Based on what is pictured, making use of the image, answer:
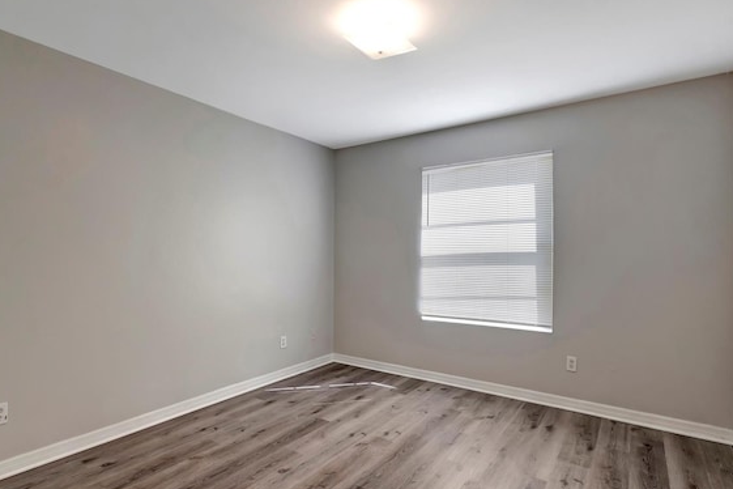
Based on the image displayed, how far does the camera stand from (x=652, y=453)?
2491mm

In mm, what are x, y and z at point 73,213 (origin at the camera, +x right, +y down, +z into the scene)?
(-1914, -199, 2669)

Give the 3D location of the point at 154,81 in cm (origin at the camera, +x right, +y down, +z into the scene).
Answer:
(-158, -122, 305)

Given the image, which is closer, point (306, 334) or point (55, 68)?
point (55, 68)

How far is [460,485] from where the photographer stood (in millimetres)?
2194

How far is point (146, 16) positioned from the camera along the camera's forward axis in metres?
2.22

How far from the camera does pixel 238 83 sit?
3042 millimetres

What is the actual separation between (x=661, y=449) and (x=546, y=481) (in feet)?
3.27

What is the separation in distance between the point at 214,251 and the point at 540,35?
9.70 ft

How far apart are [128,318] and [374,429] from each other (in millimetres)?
1982

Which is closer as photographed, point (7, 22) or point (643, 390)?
point (7, 22)

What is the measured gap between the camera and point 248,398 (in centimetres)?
359

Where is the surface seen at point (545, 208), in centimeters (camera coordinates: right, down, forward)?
(159, -32, 344)

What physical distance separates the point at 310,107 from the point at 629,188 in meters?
2.70

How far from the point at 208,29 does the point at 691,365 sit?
3.91 m

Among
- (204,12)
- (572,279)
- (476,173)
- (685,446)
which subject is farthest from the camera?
(476,173)

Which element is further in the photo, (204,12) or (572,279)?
(572,279)

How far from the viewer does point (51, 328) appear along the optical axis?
2561 millimetres

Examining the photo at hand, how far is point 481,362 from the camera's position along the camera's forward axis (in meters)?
3.73

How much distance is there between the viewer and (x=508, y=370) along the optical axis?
3.56 metres

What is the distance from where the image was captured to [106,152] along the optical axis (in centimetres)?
284

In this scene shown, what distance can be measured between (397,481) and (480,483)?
0.47 meters

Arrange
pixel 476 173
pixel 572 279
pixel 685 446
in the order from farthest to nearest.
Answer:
pixel 476 173 > pixel 572 279 > pixel 685 446
